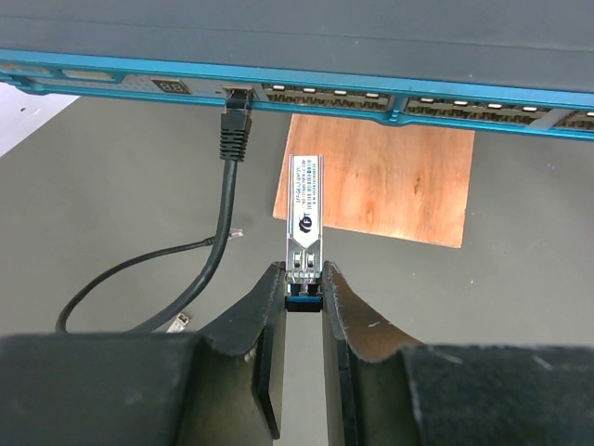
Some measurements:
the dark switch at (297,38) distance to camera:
15.1 cm
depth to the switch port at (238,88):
17.3 cm
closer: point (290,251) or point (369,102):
point (290,251)
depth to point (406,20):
14.6 cm
